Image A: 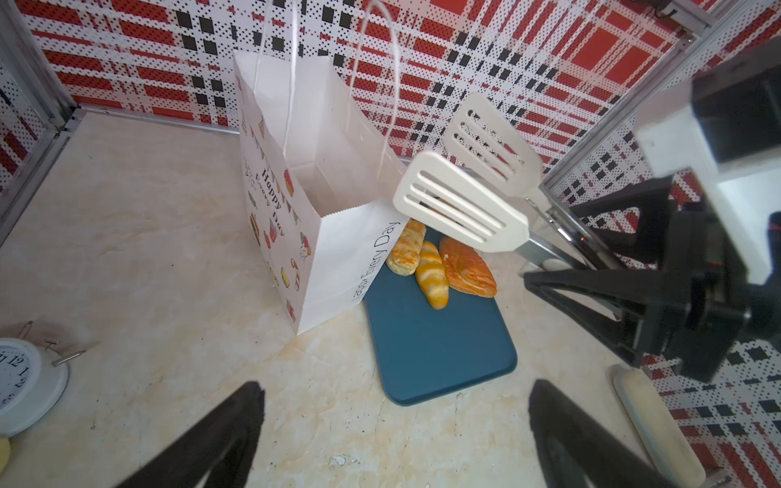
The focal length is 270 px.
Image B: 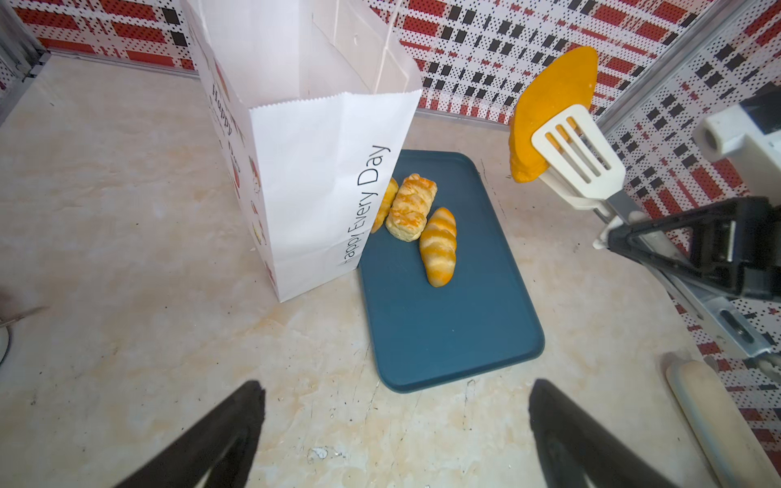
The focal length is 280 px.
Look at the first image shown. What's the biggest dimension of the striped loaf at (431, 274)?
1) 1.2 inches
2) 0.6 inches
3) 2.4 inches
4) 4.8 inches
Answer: 4) 4.8 inches
